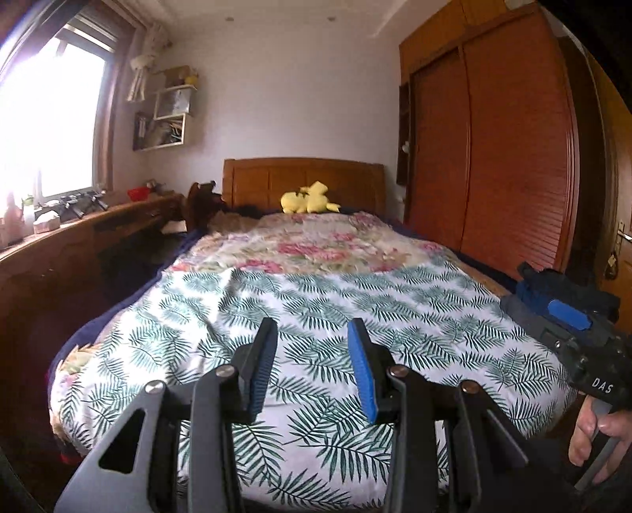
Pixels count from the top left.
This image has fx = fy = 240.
(1) How far does the bed cover @ (316, 292) lie from the point of view of this shot?
Solution: About 80.2 cm.
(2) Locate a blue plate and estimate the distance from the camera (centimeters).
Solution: I can't answer that: there isn't a blue plate in the photo.
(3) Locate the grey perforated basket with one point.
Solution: I can't tell, because I don't see any grey perforated basket.
(4) Point to a yellow plush toy, then give the depth in centimeters.
Solution: (308, 197), 195.2 cm
